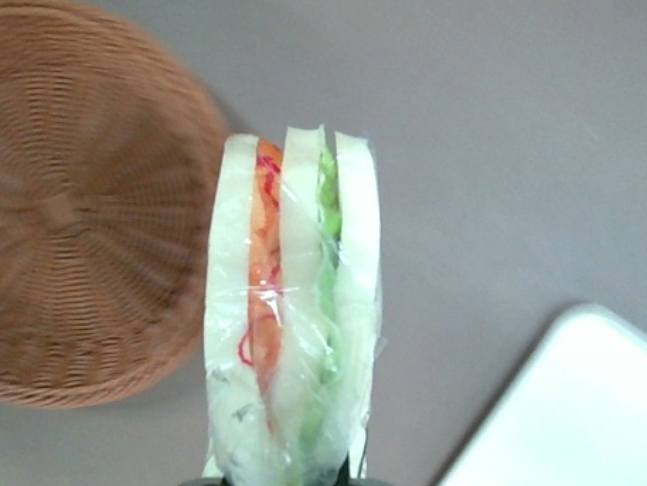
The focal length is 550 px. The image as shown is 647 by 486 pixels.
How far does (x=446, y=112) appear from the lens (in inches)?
17.30

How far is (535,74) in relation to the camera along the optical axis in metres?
0.435

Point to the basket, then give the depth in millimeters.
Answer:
[30, 199], 439 millimeters

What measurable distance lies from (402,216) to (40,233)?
0.290 meters

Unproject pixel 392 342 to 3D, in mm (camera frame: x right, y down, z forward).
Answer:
(59, 84, 460)

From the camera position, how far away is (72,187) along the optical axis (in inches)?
17.24

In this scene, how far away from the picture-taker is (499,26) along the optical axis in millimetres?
432

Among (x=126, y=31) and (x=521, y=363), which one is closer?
(x=126, y=31)

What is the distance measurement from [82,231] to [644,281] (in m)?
0.462

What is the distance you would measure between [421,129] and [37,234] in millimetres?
316

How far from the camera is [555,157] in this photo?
1.449 ft

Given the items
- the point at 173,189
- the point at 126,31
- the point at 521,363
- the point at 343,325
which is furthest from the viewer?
the point at 521,363

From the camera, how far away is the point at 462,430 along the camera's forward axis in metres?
0.467

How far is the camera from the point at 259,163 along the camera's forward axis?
0.488 feet

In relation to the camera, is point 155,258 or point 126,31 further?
point 155,258

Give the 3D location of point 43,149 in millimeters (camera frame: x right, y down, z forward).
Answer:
(-217, -72, 435)

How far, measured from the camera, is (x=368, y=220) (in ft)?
0.457

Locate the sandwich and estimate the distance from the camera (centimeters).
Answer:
(292, 339), 12.5 centimeters

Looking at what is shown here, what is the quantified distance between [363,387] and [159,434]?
0.399 metres
